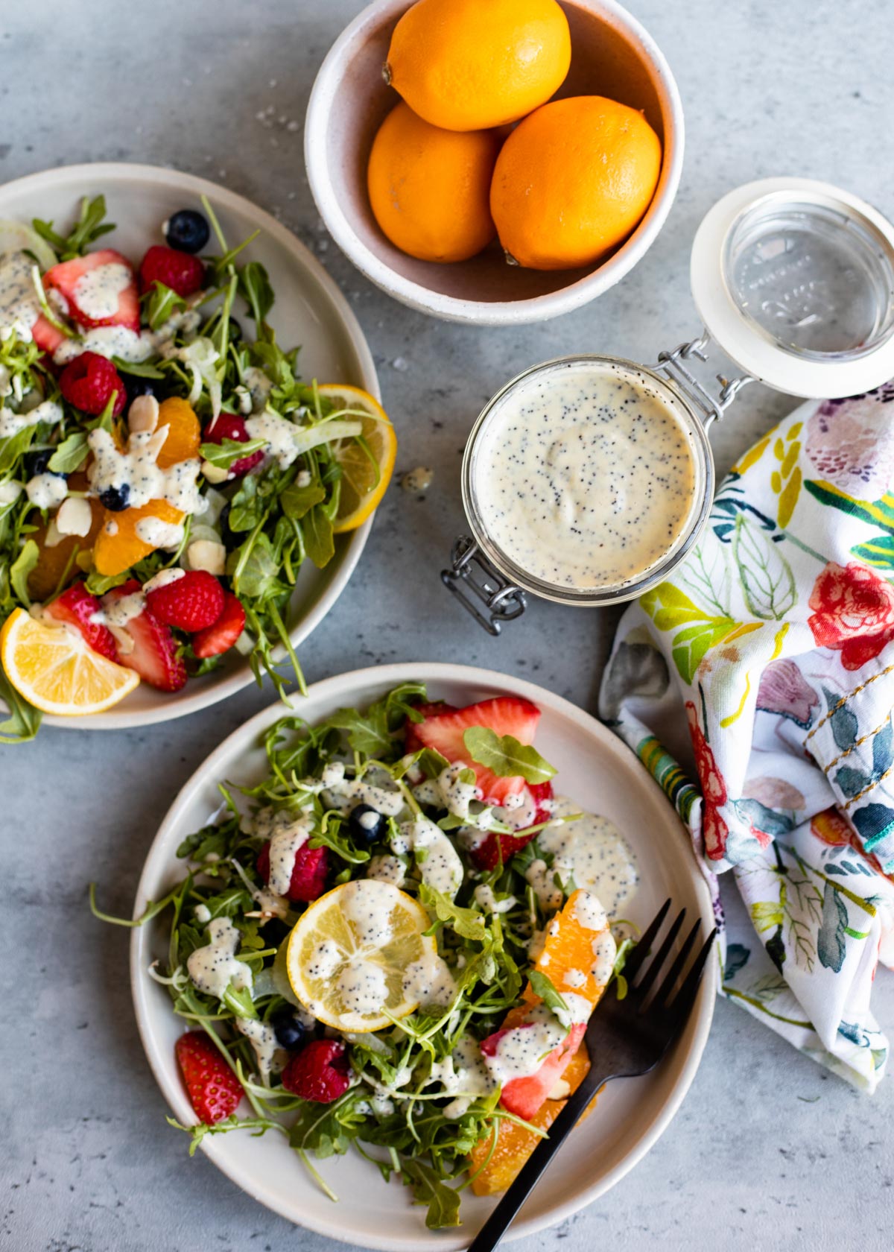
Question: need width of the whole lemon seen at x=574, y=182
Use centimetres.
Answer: 6.8

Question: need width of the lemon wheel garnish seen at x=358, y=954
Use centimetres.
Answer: 5.8

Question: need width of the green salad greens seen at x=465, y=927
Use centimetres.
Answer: 18.0

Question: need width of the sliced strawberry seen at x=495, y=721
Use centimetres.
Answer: 4.0

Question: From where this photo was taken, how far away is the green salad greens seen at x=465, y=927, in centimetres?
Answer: 53.1

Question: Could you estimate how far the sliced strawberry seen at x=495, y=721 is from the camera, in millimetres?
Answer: 558

